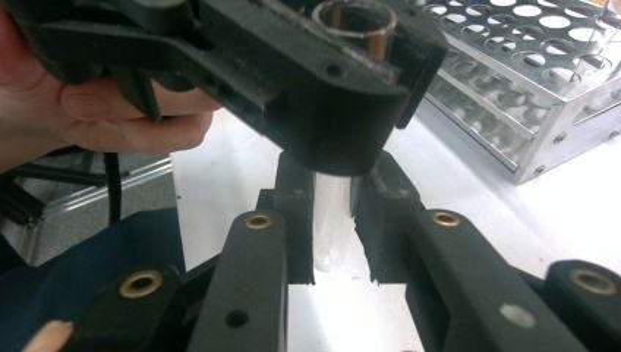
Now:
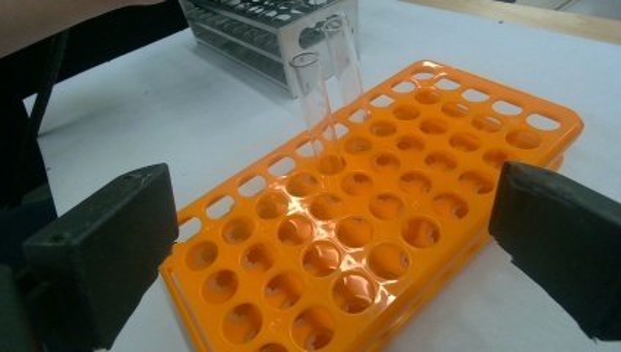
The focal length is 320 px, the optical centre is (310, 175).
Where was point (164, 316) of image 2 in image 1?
out of view
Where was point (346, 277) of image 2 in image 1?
out of view
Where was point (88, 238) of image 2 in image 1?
on the gripper
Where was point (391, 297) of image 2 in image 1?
out of view
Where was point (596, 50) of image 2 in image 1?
out of view
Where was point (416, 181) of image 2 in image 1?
out of view
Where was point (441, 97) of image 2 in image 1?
out of view
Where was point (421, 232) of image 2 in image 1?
out of view
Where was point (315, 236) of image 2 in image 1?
out of view
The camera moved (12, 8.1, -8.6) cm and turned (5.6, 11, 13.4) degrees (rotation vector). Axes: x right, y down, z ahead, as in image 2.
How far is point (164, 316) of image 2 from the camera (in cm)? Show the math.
Match in image 1: out of view, so can't triangulate
Estimated depth ~ 19.9 cm
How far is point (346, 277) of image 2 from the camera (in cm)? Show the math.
Match in image 1: out of view, so can't triangulate
Estimated depth ~ 14.7 cm
